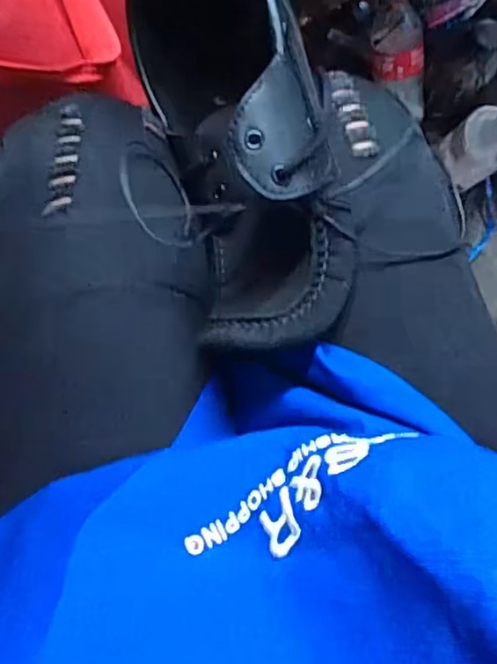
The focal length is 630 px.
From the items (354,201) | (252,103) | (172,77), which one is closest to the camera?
(252,103)

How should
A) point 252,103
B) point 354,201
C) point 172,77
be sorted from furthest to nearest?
point 172,77, point 354,201, point 252,103

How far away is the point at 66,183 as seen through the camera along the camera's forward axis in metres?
0.325

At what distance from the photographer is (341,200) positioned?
12.20 inches

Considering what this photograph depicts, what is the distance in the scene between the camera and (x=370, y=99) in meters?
0.335

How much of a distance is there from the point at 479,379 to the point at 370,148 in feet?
0.463

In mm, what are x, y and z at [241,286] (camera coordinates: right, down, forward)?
(-4, -25, 340)

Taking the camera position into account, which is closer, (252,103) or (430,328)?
(252,103)

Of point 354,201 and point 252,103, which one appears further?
point 354,201

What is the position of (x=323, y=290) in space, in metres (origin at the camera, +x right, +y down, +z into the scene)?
(0.037, -0.021, 0.311)

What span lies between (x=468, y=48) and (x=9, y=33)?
459 millimetres

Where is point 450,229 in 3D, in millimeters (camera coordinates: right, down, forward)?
(113, -57, 343)

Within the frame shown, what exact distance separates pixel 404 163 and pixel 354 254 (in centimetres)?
6.1

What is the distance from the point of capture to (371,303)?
0.320 m

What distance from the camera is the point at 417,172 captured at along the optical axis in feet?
1.095

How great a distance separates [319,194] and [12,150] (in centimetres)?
16.9

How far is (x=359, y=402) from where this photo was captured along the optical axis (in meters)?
0.302

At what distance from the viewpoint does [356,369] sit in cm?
30.7

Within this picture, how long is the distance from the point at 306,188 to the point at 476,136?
17.48 inches

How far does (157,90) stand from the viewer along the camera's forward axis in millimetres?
367

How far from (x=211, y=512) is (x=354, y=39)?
661 millimetres

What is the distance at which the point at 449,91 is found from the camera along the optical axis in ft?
2.239
